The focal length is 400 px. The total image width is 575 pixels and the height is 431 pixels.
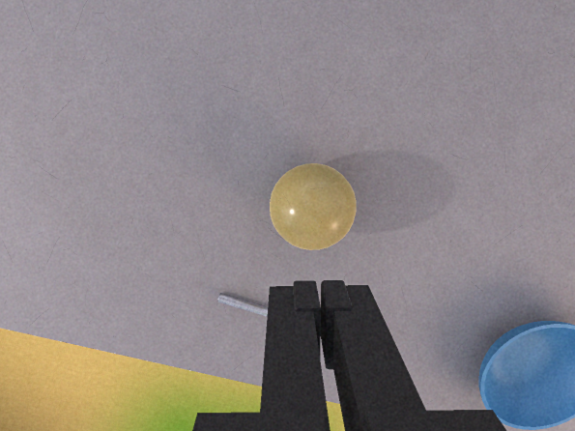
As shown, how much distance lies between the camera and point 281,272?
307mm

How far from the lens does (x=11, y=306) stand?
12.13 inches

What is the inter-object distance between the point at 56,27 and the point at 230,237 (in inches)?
6.95

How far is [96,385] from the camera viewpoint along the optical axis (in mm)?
1256

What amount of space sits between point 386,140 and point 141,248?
19.6 cm

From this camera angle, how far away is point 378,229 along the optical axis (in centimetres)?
29.8

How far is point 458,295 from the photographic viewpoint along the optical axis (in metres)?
0.317

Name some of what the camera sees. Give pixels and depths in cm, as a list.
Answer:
- ball (312, 206): 23.4 cm
- bowl (538, 375): 33.7 cm

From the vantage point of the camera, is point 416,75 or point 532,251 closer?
point 416,75

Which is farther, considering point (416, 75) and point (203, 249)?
point (203, 249)

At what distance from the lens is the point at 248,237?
0.297m

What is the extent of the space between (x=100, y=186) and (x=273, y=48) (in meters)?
0.154

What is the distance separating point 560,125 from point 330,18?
17.5 centimetres

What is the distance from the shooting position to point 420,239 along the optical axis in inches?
11.88

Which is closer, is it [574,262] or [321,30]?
[321,30]

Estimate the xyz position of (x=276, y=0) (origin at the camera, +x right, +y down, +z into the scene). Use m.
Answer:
(-0.007, -0.135, 0.251)

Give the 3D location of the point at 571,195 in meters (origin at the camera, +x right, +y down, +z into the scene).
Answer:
(0.209, -0.014, 0.295)

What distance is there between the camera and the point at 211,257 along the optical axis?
0.988 ft
